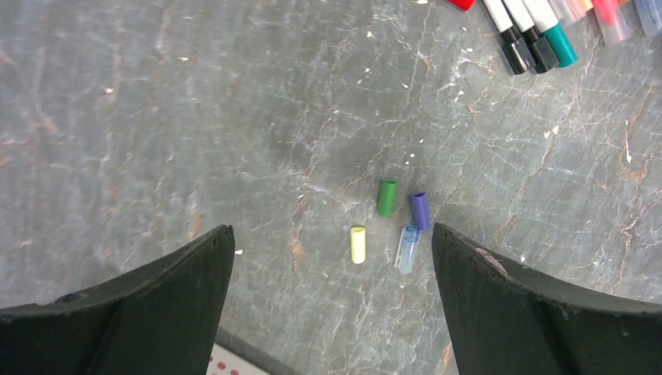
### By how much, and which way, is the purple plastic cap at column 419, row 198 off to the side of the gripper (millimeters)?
71 millimeters right

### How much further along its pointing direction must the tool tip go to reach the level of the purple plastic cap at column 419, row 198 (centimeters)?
8.9 centimeters

